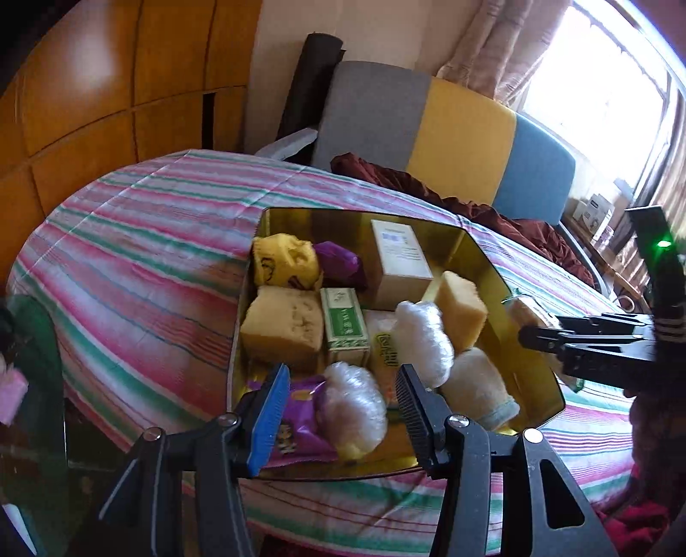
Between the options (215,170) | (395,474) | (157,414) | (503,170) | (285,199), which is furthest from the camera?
(503,170)

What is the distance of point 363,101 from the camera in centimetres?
80.0

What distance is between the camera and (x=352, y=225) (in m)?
0.323

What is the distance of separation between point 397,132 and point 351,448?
3.367 ft

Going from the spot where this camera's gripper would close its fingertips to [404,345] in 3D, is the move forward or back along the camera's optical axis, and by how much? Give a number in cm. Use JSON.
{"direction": "forward", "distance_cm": 5.4}

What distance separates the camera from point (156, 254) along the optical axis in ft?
0.902

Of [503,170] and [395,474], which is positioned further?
[503,170]

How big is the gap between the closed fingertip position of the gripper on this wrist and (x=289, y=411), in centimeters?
5.4

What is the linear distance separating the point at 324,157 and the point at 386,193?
0.604m

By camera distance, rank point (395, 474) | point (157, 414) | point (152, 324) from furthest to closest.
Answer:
point (152, 324)
point (157, 414)
point (395, 474)

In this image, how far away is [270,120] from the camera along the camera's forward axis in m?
1.112

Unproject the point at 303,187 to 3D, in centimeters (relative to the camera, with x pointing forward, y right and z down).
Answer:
(44.7, -6.9, -20.3)

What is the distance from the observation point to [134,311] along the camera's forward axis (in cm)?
21.2

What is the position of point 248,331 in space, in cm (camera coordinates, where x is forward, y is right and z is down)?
(18.1, -6.7, 2.3)

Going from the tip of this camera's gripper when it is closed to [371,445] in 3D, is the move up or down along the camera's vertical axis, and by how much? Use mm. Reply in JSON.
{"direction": "down", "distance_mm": 59}

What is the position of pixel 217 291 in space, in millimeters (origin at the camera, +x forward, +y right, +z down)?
(254, -129, -8)

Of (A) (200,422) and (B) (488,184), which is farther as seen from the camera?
(B) (488,184)

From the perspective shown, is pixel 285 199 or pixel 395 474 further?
pixel 285 199

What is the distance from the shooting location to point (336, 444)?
6.00 inches

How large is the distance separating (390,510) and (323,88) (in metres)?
1.252

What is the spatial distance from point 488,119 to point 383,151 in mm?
465

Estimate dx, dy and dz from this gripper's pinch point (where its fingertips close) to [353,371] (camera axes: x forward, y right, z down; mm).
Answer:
(50, 9, 16)

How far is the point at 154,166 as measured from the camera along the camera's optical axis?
471mm

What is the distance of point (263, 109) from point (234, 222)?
1177mm

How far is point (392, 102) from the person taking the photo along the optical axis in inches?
30.77

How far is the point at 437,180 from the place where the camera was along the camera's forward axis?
2.972 feet
